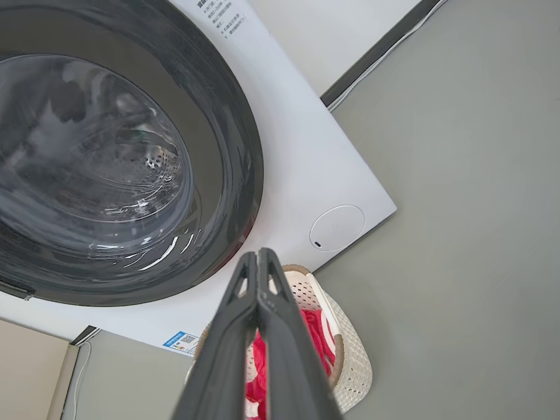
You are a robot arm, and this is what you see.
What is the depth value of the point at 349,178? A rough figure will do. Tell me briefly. The depth is 47 centimetres.
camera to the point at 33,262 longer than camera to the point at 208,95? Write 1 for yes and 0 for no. 1
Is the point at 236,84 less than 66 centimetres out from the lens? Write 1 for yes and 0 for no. 1
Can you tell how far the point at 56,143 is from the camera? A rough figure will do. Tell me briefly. Looks like 38 centimetres.
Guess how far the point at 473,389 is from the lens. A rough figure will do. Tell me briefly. Its depth is about 37 centimetres.
